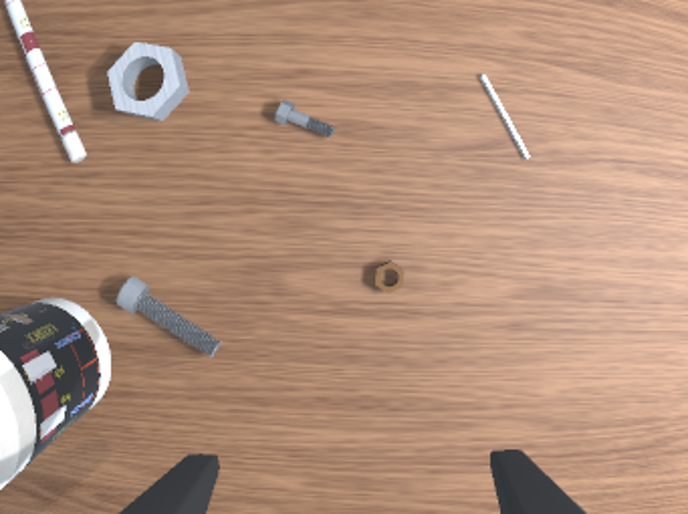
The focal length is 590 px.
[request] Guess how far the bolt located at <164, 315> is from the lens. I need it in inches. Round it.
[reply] 10 inches
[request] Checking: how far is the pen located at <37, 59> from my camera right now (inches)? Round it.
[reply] 10 inches
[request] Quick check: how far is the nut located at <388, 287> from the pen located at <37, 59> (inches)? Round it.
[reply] 8 inches
